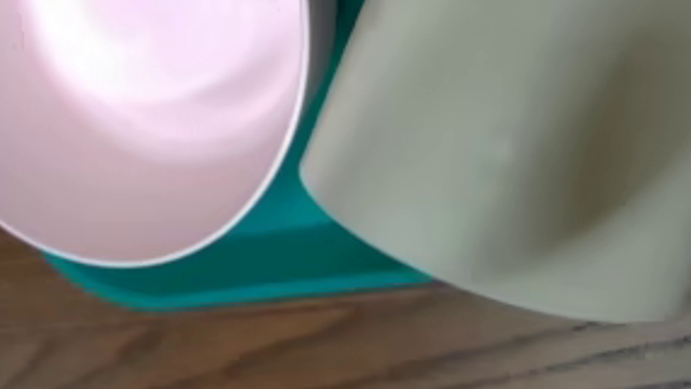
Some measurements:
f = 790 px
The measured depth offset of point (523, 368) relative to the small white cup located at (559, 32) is 9.8 centimetres.
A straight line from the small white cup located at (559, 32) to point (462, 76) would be 1.5 centimetres long.
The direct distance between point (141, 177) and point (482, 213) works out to 11.2 centimetres.
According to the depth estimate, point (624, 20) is 11.8 centimetres from the camera.
